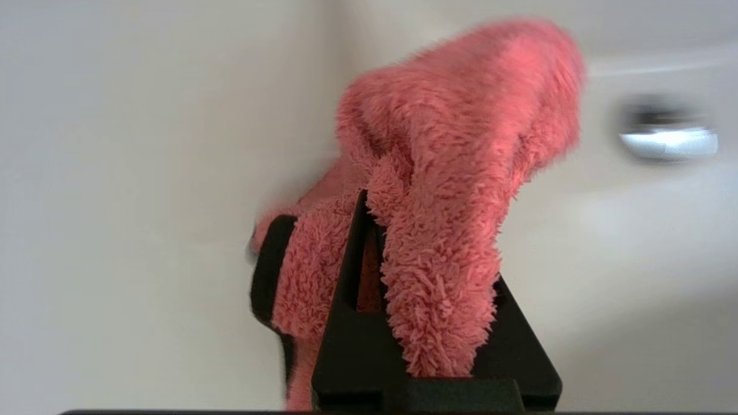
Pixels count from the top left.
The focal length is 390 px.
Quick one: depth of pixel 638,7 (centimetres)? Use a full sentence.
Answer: Looking through the camera, pixel 638,7 is about 36.8 centimetres away.
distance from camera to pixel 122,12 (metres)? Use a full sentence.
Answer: Pixel 122,12 appears at a camera distance of 0.266 metres.
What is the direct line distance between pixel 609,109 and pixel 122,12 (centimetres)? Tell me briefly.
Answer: Straight-line distance, pixel 609,109 to pixel 122,12: 41.6 centimetres.
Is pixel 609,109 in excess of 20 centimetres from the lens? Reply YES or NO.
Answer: YES
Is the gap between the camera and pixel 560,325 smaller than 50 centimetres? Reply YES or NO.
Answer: YES
